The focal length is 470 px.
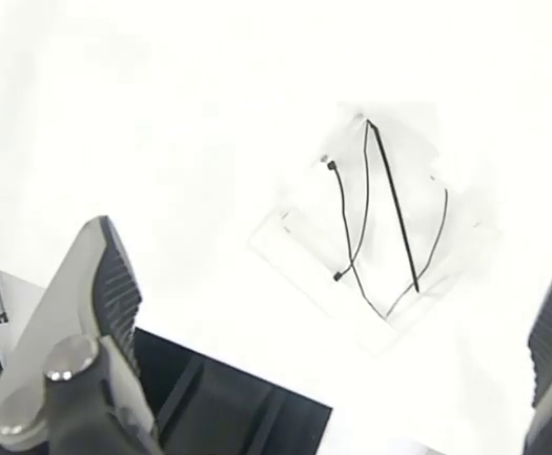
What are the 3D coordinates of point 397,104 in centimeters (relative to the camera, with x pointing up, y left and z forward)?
(6.8, -6.8, 24.6)

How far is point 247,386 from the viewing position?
2.419 feet

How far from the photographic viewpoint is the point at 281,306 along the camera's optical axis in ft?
0.991

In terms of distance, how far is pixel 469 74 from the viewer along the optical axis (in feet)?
0.752

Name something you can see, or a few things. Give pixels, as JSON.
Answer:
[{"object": "zip ties", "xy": [383, 221]}]

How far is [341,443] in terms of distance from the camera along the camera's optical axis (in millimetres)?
683

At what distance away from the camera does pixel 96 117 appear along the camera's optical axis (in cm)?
31.1

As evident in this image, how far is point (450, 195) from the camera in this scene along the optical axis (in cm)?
24.9

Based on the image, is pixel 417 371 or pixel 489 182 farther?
pixel 417 371

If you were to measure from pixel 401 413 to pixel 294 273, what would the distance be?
0.109 m

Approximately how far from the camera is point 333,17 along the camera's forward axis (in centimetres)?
24.5

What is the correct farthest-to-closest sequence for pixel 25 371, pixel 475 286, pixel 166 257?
pixel 166 257 > pixel 475 286 > pixel 25 371

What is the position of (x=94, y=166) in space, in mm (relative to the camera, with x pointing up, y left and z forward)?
(42, 114, 320)

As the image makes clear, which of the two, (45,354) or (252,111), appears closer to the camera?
(45,354)

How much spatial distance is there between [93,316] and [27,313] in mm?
1291

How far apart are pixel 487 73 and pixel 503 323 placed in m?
0.141

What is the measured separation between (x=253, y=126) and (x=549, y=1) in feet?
0.566

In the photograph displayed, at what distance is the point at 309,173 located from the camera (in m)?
0.274
